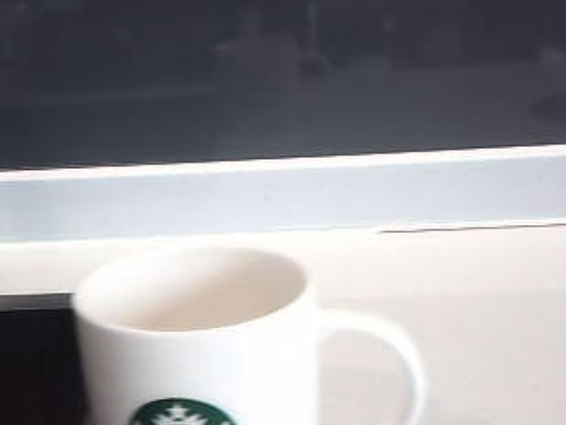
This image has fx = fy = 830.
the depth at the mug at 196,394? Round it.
0.27 meters.
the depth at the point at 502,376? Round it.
0.41 meters.
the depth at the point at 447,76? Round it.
0.62 meters.
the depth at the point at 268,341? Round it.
0.27 meters.
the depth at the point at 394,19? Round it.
0.61 meters.
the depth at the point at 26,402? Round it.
0.45 meters.
